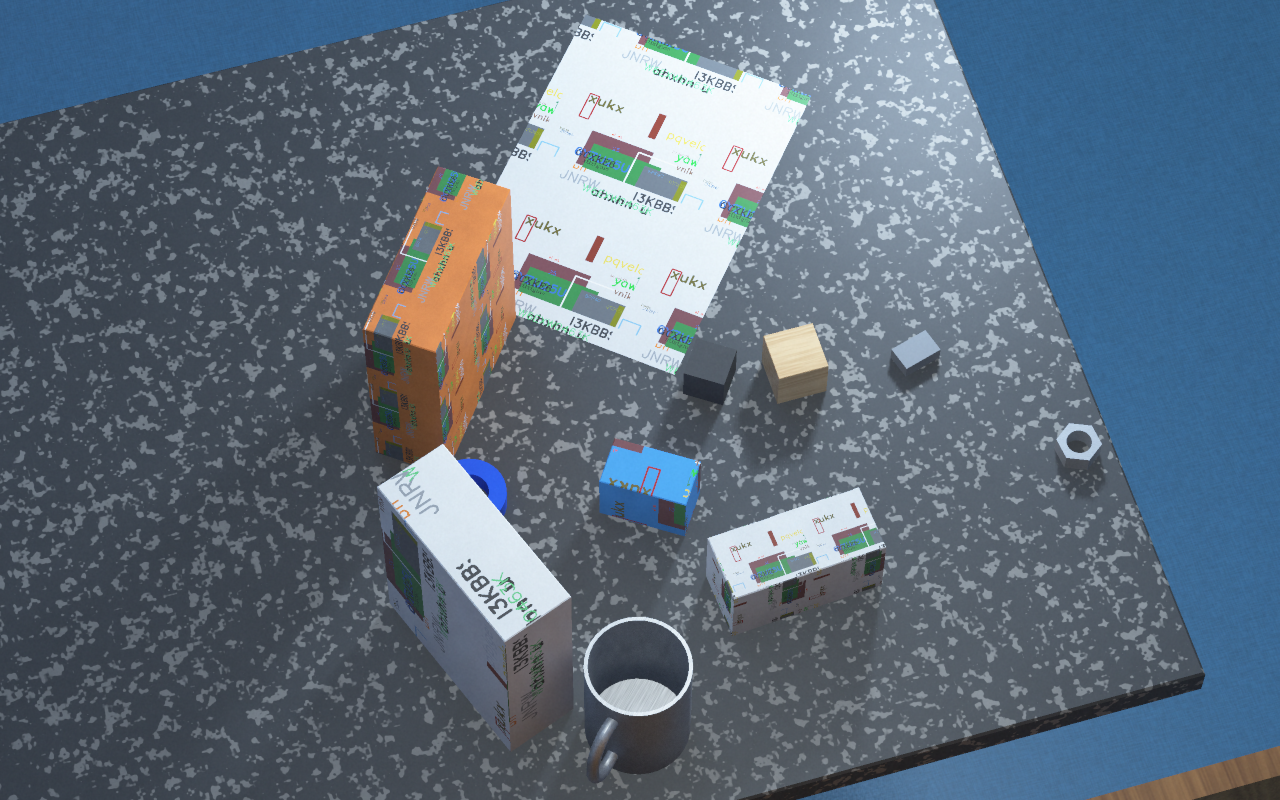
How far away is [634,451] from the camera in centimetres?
324.4

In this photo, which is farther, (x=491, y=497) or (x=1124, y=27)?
(x=1124, y=27)

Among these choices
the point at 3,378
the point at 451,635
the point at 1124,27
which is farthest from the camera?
the point at 1124,27

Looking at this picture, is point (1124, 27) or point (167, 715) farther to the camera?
point (1124, 27)

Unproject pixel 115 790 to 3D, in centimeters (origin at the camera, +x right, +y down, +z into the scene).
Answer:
(-40.7, 30.3, 316.0)

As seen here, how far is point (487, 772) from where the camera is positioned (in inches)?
124.78

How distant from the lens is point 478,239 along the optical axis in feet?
10.389

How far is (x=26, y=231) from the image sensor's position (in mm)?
3404

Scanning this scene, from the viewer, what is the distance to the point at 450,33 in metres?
3.502

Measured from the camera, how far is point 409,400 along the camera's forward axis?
3203 mm

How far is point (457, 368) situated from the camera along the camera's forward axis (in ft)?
10.529

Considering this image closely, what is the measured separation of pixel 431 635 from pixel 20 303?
0.477 meters

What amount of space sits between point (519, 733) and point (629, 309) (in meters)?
0.404

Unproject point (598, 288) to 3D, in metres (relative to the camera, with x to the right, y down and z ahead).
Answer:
(-0.034, -0.093, 3.380)

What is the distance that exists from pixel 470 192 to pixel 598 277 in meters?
0.229

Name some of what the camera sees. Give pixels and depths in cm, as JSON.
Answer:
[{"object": "block", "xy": [915, 353], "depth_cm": 333.7}]

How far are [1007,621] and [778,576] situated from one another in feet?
0.644

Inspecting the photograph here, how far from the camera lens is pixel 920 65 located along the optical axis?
3489mm
